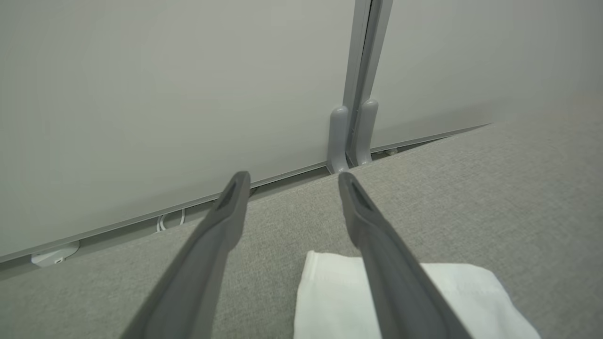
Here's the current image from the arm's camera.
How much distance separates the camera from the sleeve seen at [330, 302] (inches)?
roughly 5.7 inches
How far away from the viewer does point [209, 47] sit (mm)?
roughly 319 millimeters
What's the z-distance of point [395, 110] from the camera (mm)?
roughly 513 millimeters
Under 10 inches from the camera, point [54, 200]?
no
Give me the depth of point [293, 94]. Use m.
roughly 0.412 meters
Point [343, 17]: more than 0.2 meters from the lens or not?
yes
